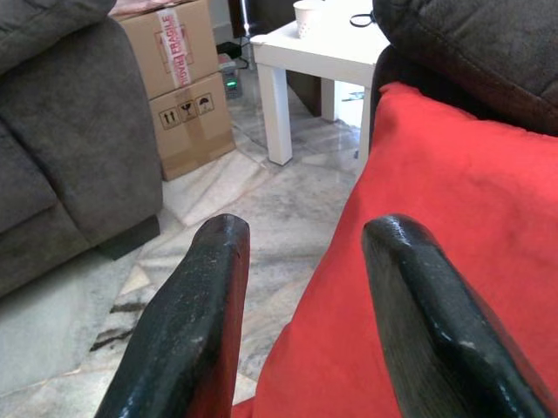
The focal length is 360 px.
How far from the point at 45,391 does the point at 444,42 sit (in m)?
0.78

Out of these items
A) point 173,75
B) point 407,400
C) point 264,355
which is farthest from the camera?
point 173,75

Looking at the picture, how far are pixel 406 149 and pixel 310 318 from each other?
188 millimetres

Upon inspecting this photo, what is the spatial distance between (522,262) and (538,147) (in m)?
0.09

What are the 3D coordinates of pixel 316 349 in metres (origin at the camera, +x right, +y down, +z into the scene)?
(0.033, 0.138, 0.345)

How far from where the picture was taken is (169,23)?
79.2 centimetres

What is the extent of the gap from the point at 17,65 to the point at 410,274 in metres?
0.61

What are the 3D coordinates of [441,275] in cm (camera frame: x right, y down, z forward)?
(3.0, 1.3, 6.7)

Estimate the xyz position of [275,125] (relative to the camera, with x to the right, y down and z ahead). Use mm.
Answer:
(-20, -214, 912)

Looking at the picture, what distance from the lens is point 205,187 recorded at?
3.145 ft

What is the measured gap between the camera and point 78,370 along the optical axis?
24.96 inches

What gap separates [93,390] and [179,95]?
0.66 metres

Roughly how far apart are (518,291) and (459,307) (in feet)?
0.71

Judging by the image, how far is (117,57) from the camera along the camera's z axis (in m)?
0.57

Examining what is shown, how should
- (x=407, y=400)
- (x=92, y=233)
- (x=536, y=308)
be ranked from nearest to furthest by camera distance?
1. (x=407, y=400)
2. (x=536, y=308)
3. (x=92, y=233)

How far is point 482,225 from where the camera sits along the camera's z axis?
0.827 feet

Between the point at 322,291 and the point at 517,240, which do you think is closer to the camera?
the point at 517,240

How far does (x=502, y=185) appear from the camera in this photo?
0.25 m

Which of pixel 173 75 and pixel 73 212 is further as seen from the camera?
pixel 173 75

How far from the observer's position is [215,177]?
0.99m

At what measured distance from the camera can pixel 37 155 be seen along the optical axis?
1.873 feet

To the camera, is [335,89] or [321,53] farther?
[335,89]

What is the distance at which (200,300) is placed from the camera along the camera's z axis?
6.2 centimetres
